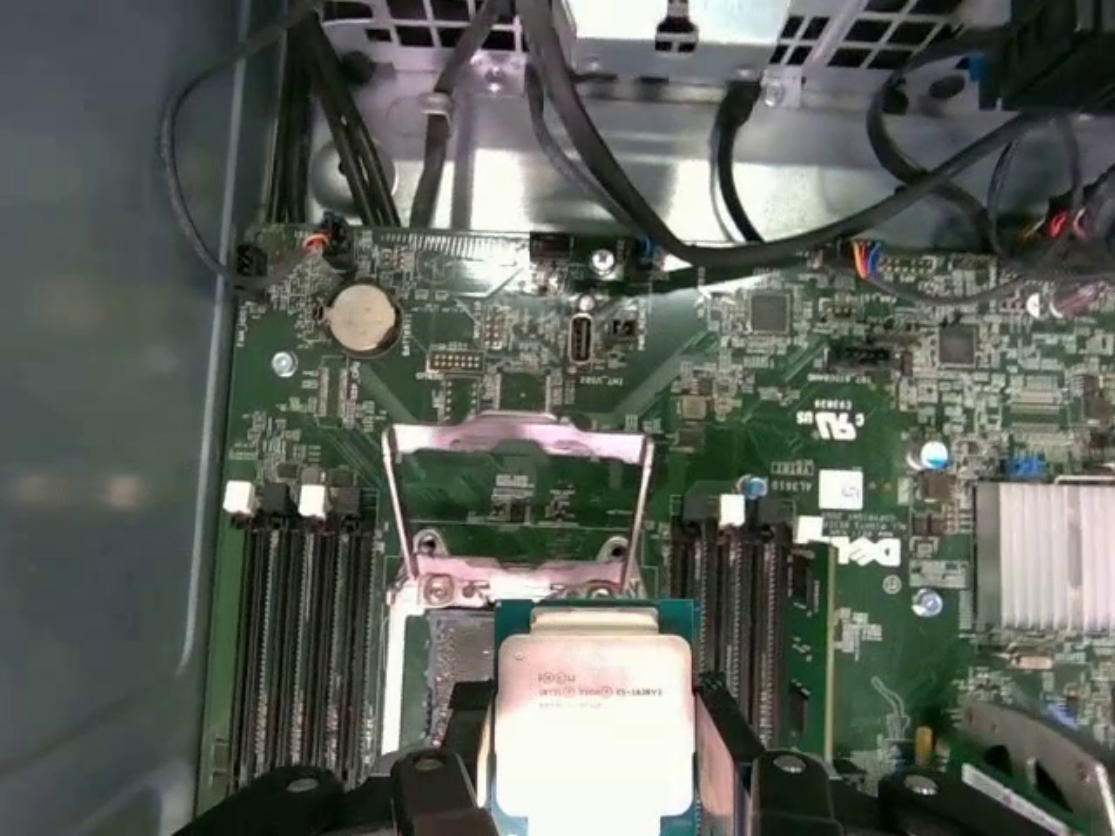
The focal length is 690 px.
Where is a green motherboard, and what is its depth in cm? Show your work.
Position in the image: (795, 392)
Endpoints: (225, 518), (978, 518)
Size in pixels = 978 - 225 = 753 px
Real size ~ 21.9 cm
Depth = focal length * real size / size in pixels = 690 * 21.9 / 753 = 20.1 cm
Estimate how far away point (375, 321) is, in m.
0.204
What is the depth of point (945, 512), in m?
0.206
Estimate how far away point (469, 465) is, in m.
0.206
